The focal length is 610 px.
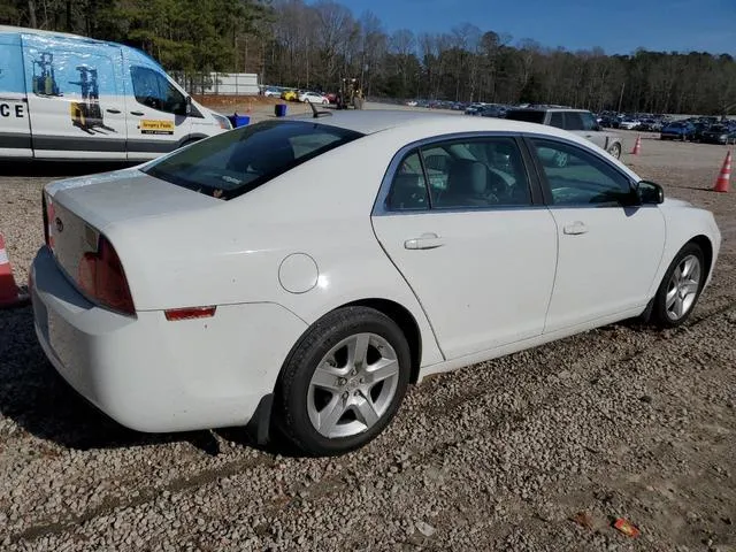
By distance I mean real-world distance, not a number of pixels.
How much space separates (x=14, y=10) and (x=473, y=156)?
6156 cm

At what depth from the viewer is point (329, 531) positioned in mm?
2402

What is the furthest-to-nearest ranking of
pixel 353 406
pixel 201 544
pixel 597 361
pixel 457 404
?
pixel 597 361 → pixel 457 404 → pixel 353 406 → pixel 201 544

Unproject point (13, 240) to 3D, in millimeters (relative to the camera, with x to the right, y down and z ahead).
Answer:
(-3653, -361, 6305)

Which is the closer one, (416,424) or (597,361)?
(416,424)

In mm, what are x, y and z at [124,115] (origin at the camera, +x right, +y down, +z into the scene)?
(-4149, -2736, 10445)

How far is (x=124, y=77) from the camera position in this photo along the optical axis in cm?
1042

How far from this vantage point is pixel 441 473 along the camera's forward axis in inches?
111

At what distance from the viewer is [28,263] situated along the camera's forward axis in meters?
5.53

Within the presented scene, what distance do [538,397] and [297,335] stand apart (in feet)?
5.66

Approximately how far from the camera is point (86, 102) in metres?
10.1

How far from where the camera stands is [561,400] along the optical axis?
11.7ft

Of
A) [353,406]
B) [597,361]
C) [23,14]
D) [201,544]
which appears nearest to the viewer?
[201,544]

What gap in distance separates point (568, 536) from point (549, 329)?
142cm

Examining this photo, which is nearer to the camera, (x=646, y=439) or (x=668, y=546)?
(x=668, y=546)

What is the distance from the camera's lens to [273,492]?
2.60 meters

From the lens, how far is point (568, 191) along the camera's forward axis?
3.74 m

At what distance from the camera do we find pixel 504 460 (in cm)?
293

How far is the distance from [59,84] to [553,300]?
9306 millimetres

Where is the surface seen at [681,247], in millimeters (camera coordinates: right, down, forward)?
(2269, -204, 4434)

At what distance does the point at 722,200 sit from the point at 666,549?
12270 millimetres

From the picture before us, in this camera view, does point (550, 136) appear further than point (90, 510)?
Yes

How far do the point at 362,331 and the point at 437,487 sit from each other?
30.1 inches
